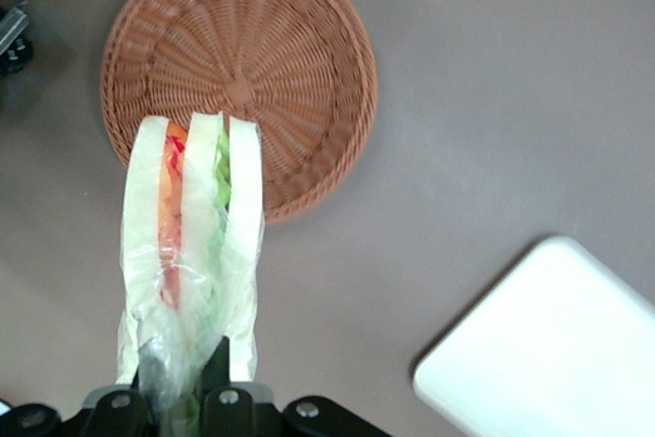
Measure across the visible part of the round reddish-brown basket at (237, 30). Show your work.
Physical span ≈ 29.0 cm
Opposite edges: (114, 22), (370, 126)
Apparent span = √((370 - 114)² + (126 - 22)²) = 276 px
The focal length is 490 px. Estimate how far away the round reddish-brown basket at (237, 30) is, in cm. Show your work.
Distance = focal length × physical span / apparent span = 490 × 29.0 / 276 = 51.5 cm
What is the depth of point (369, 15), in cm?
54.3
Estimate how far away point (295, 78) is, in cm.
54.9
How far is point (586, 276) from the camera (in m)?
0.59
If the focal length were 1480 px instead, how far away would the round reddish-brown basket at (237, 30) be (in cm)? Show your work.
Distance = focal length × physical span / apparent span = 1480 × 29.0 / 276 = 155.5 cm
